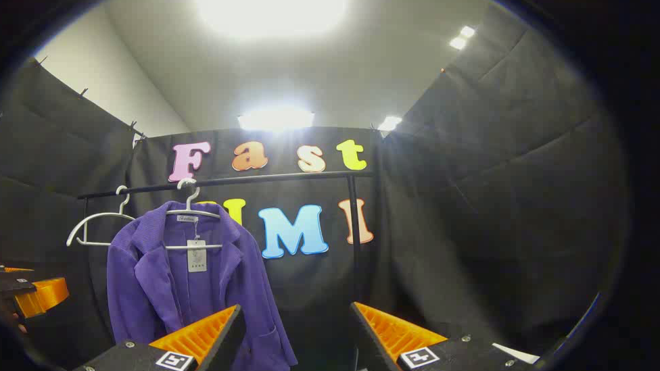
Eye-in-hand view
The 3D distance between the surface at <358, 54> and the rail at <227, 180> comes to 236.8 centimeters.
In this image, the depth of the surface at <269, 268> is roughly 97.2 centimeters.
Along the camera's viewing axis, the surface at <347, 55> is 205.0 centimeters out.
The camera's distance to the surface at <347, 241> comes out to 115.3 centimeters.
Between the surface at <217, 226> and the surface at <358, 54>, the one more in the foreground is the surface at <217, 226>.
